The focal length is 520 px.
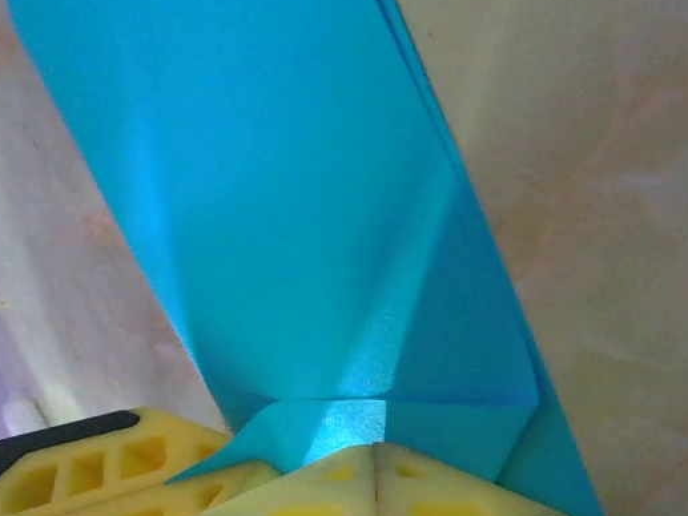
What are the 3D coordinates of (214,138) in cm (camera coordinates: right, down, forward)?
(-2.2, -2.1, 9.2)

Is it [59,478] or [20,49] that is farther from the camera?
[20,49]

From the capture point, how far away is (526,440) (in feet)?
0.22

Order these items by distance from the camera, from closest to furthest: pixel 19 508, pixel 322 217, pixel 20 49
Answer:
pixel 322 217 → pixel 19 508 → pixel 20 49

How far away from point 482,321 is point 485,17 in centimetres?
3.5

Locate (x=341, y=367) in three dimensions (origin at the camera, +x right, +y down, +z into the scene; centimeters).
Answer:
(0.0, 1.9, 9.1)

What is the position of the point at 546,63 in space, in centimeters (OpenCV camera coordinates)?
(1.9, -1.9, 4.9)

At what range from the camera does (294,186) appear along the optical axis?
81 mm

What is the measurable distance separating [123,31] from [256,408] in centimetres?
8.5

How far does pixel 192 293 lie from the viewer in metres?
0.12

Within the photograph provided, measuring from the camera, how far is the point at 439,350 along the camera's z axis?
0.07 meters

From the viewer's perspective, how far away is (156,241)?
0.13 meters

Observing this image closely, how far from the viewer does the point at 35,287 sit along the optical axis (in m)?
0.26

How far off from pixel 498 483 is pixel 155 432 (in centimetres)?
8.7

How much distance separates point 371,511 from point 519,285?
0.116 ft

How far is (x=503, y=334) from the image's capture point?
6.3 cm

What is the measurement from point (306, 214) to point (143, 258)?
7.1cm

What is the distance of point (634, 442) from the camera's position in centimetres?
5.6

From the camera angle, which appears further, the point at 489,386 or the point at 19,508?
the point at 19,508

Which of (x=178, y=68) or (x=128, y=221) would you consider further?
(x=128, y=221)

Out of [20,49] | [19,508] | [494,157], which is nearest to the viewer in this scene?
[494,157]

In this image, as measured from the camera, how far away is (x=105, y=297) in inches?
7.05

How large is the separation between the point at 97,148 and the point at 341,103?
0.271 feet
